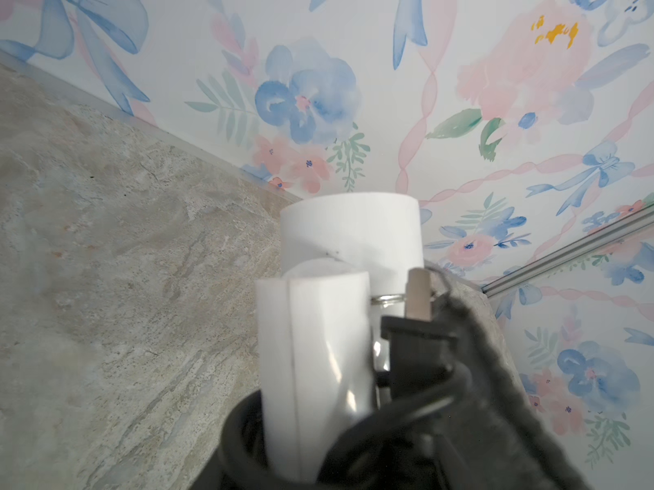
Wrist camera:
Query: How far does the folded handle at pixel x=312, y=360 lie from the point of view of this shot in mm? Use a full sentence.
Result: Measured from the camera, the folded handle at pixel x=312, y=360 is 67mm away.
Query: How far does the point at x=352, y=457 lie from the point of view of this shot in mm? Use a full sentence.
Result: Measured from the camera, the point at x=352, y=457 is 61mm away.
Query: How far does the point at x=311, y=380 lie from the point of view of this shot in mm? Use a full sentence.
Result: Measured from the camera, the point at x=311, y=380 is 66mm away.
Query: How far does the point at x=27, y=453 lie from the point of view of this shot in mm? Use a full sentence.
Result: Measured from the camera, the point at x=27, y=453 is 194mm away.
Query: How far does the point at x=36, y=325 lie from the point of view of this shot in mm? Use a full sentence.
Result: Measured from the camera, the point at x=36, y=325 is 229mm away.
